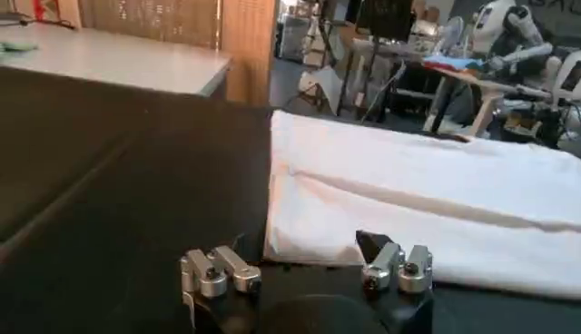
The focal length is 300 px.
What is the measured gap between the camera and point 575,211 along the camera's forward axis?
345 mm

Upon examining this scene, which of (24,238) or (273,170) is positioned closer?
(24,238)

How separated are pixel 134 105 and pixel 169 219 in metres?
0.29

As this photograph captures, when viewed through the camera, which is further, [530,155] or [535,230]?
[530,155]

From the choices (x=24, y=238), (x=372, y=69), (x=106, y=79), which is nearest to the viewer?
(x=24, y=238)

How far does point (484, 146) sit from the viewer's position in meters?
0.53

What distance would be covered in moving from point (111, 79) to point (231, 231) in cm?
51.6

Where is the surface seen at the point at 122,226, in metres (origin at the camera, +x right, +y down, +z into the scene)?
(-0.134, 0.048, 0.240)

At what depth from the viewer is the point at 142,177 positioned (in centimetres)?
30.4

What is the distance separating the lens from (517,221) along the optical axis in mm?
302

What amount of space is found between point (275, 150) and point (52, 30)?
106.8 cm

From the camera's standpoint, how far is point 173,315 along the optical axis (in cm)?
18.1

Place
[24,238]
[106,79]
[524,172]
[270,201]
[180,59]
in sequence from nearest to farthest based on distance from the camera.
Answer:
[24,238], [270,201], [524,172], [106,79], [180,59]

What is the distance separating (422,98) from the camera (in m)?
4.06

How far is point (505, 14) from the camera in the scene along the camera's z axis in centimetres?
250.3

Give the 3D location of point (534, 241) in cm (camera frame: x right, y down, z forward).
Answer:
(23.1, 7.0, 27.9)

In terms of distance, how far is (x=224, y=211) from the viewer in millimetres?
276

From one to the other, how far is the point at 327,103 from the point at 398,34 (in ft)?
5.25

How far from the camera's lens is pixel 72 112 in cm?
41.6

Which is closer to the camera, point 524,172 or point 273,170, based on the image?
point 273,170

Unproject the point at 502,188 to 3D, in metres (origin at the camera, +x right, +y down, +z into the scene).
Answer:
(0.272, 0.027, 0.378)

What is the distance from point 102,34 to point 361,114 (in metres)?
2.11

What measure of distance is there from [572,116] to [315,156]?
5.705 ft
